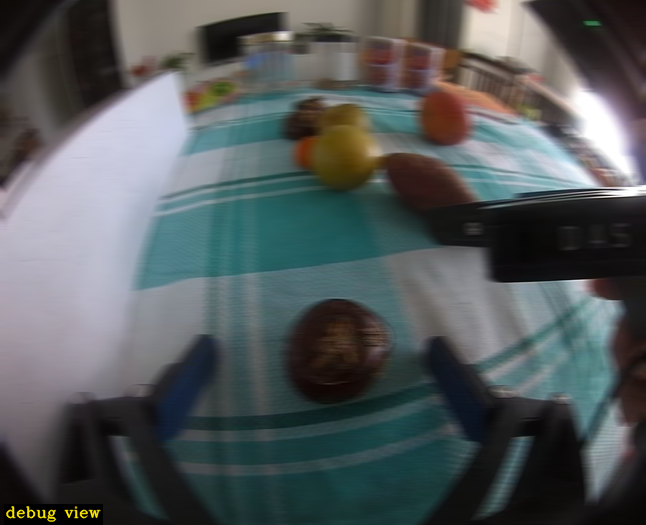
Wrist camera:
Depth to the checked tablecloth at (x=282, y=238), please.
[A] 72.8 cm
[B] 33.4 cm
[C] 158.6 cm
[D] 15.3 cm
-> [D]
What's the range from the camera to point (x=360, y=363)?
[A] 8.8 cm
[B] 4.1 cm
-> [A]
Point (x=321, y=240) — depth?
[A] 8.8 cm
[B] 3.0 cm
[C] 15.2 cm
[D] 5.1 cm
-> [C]
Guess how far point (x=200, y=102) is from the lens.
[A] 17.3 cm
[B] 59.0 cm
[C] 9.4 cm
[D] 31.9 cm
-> [D]
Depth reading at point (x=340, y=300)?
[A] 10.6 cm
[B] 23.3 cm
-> [A]
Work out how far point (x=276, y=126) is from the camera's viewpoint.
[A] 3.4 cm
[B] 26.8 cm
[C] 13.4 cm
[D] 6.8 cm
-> [B]
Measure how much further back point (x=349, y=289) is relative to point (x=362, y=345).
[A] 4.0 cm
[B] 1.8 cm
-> [A]
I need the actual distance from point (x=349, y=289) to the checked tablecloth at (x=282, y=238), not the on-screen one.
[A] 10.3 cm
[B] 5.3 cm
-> [B]
